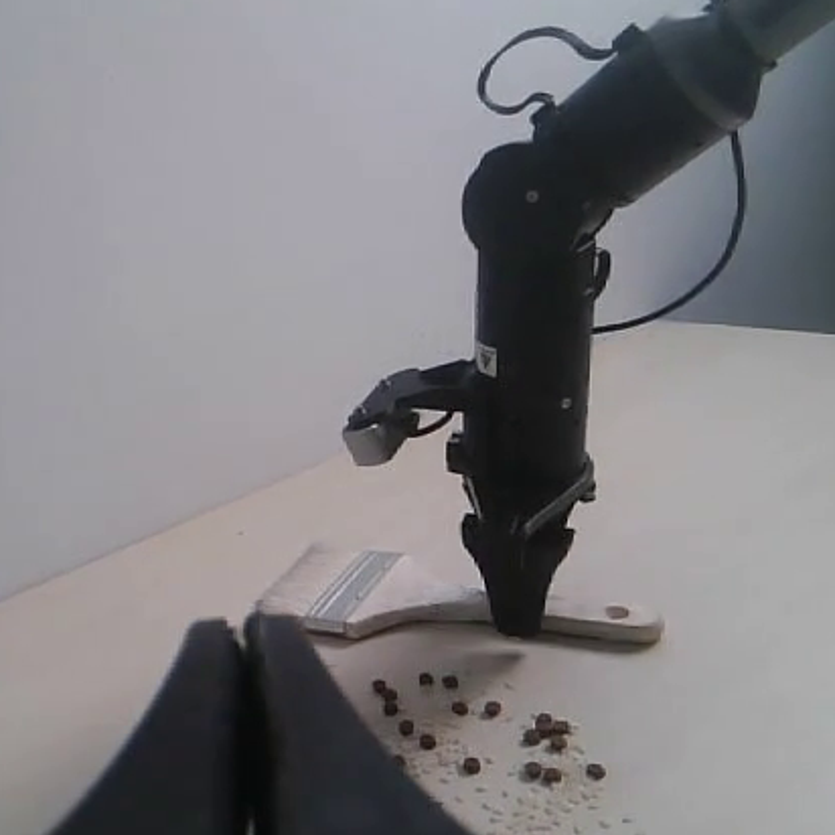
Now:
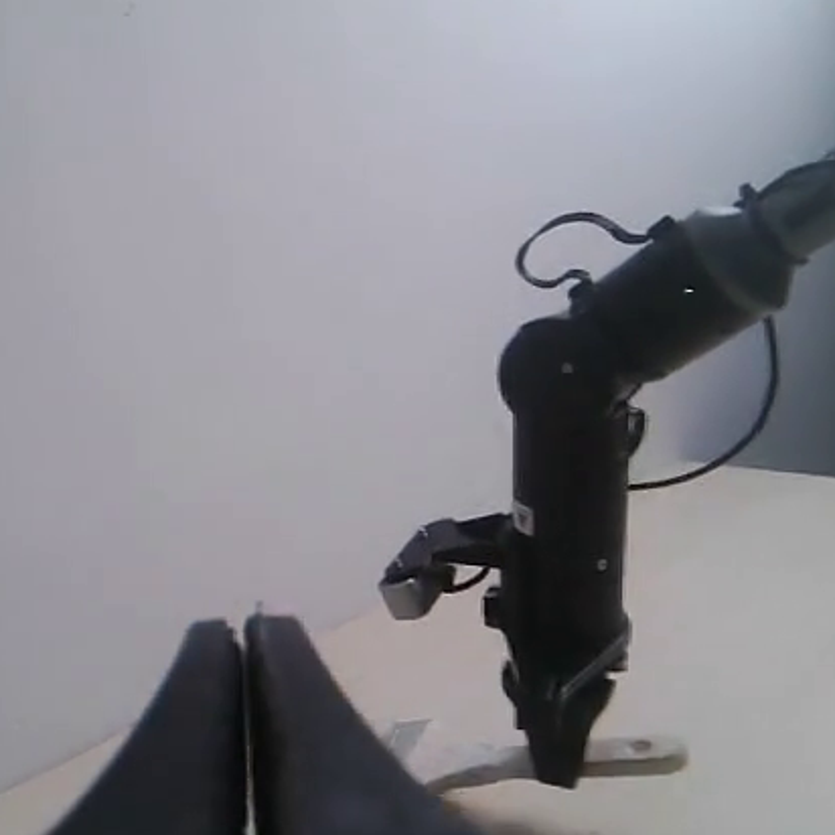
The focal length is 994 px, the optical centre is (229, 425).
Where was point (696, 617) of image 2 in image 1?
[657, 459]
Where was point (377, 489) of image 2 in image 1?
[345, 335]
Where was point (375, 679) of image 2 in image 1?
[337, 518]
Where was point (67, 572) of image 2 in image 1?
[26, 403]
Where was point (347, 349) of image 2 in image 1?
[318, 186]
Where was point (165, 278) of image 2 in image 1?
[127, 95]
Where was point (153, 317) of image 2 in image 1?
[114, 137]
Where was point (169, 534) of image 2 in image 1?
[131, 369]
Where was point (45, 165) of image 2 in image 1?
out of view
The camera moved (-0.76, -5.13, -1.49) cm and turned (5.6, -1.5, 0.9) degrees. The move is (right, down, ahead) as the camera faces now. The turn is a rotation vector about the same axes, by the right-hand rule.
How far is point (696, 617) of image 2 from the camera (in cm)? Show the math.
Same point in image 1: (657, 459)
Lens distortion: small
Without the rotation = (657, 459) rotated by (-5.6, 1.5, -0.9) degrees = (693, 551)
Parallax in y = 551 - 617 = -66 px
Pixels from centre = 551 - 425 = 126 px
Depth = (focal length * move down - pixels from centre * move ahead) / parallax = (994 * (-5.13) - 126 * (-1.49)) / (-66) = (-5099.22 - (-187.74)) / (-66) = -4911.48 / (-66) = 74.4 cm
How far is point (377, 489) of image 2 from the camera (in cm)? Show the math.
Same point in image 1: (345, 335)
Lens distortion: small
Without the rotation = (345, 335) rotated by (-5.6, 1.5, -0.9) degrees = (370, 430)
Parallax in y = 430 - 489 = -59 px
Pixels from centre = 430 - 425 = 5 px
Depth = (focal length * move down - pixels from centre * move ahead) / parallax = (994 * (-5.13) - 5 * (-1.49)) / (-59) = (-5099.22 - (-7.45)) / (-59) = -5091.77 / (-59) = 86.3 cm
